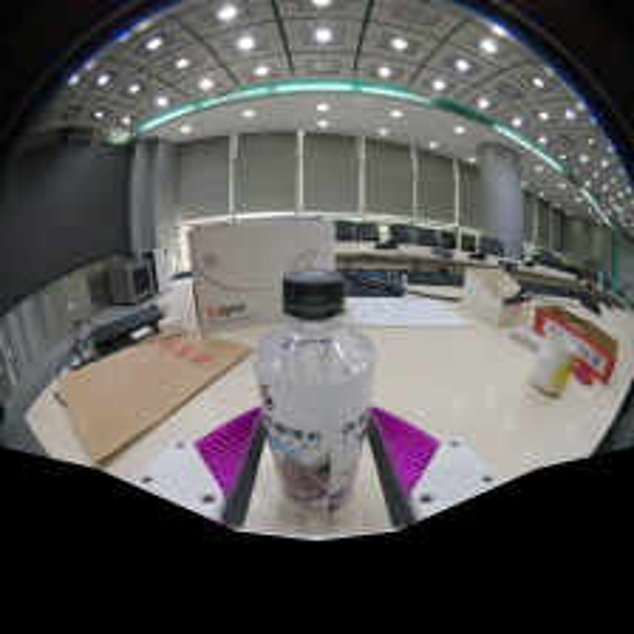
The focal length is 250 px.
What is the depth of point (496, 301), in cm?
51.6
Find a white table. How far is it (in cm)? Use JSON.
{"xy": [454, 383], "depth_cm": 32.7}
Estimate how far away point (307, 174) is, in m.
4.544
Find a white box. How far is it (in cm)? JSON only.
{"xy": [256, 278], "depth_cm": 49.2}
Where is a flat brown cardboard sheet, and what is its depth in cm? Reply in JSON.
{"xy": [142, 386], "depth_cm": 29.9}
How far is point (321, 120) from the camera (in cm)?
349.1
